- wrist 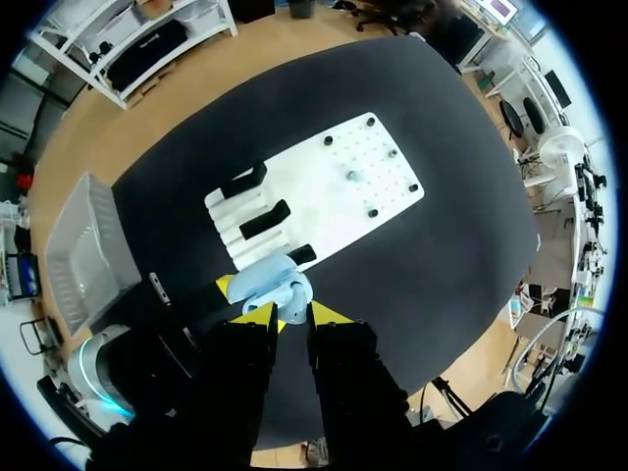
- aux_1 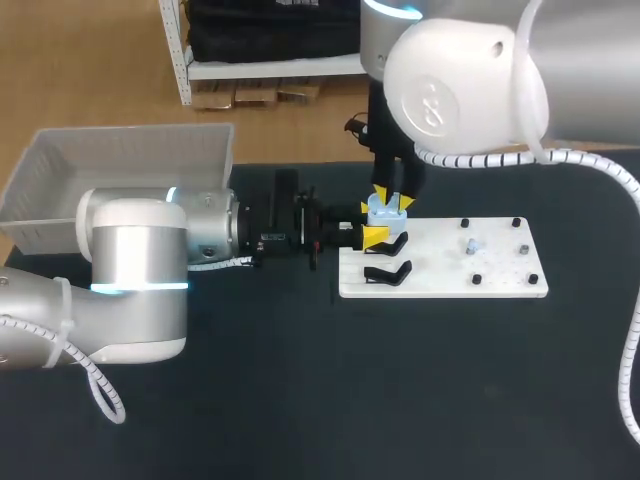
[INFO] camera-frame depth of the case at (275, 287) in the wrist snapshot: 119mm
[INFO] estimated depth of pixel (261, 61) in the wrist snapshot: 1076mm
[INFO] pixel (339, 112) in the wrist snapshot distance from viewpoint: 290mm
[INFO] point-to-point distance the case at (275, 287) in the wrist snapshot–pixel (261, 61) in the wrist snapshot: 1557mm
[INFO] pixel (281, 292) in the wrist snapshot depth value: 115mm
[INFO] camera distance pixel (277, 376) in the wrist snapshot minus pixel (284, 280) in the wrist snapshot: 151mm
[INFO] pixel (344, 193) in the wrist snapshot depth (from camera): 278mm
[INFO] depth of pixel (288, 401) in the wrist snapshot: 265mm
